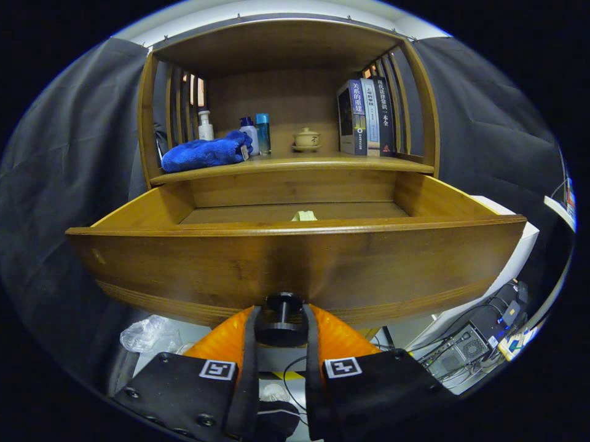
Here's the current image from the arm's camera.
The scene depth at point (x=141, y=169) is 75 centimetres.
The camera is separated from the wooden cabinet located at (x=289, y=184) by 44 centimetres.
With the counter located at (x=314, y=163) set to zero depth, the small lidded teapot located at (x=307, y=139) sits at 22 centimetres.
The estimated depth of the drawer located at (x=295, y=258) from the camera is 13 centimetres.
Comparing point (x=126, y=161) and point (x=268, y=144), the smaller distance from the camera belongs to point (x=268, y=144).
